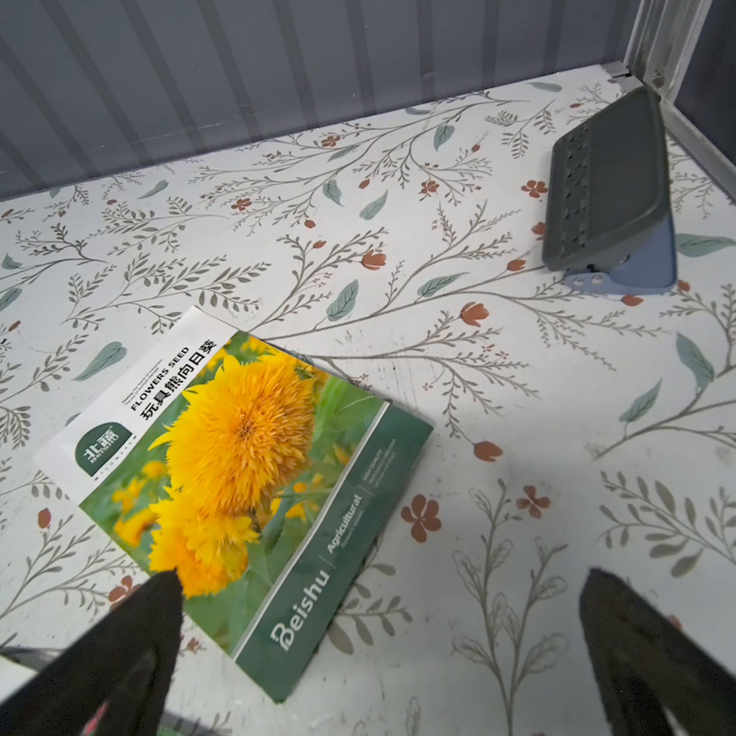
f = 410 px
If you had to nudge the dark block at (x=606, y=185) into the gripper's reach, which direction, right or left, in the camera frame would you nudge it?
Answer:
left
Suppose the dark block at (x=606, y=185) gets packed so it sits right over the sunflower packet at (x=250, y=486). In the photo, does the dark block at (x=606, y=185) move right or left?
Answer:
left
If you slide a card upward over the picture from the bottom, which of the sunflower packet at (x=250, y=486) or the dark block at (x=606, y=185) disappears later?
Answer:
the dark block
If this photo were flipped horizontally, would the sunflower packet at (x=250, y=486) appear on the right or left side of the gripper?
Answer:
right
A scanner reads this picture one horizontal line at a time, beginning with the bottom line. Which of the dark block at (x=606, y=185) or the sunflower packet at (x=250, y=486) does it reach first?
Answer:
the sunflower packet
